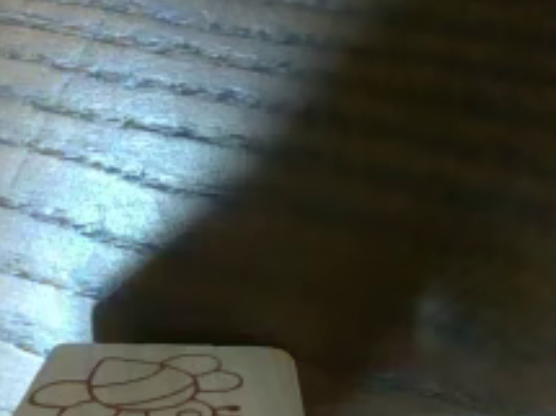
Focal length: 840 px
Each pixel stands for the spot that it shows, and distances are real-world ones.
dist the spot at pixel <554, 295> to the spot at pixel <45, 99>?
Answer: about 61 mm
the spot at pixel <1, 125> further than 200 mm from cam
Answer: no
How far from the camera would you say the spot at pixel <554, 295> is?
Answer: about 96 mm
